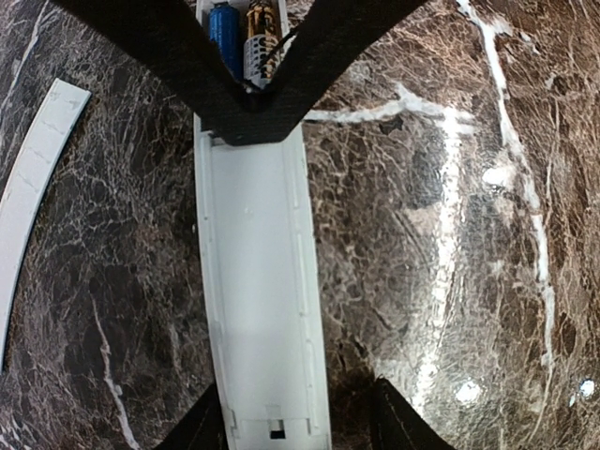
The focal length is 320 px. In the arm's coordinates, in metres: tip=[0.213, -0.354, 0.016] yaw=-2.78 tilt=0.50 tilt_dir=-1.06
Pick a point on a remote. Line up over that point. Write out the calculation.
Remote: at (258, 281)
Going straight down, the gripper lands at: (300, 396)
Gap right in the picture: about -0.009 m
Gap up in the picture: about 0.040 m
Picture right, in the arm's axes = (cos(yaw), sin(yaw)) = (cos(-2.78), sin(-2.78)) = (-0.935, -0.354)
Picture up, in the arm's axes = (-sin(yaw), cos(yaw)) = (0.354, -0.935)
Move = gap right * picture right + gap up * picture up = -0.009 * (-0.935, -0.354) + 0.040 * (0.354, -0.935) = (0.023, -0.034) m
Target = tip + move = (0.213, -0.354) + (0.023, -0.034) = (0.236, -0.388) m
Distance to move = sqrt(0.023^2 + (-0.034)^2) = 0.041 m
Lined up already (within 0.02 m)? 0.041 >= 0.02, so no
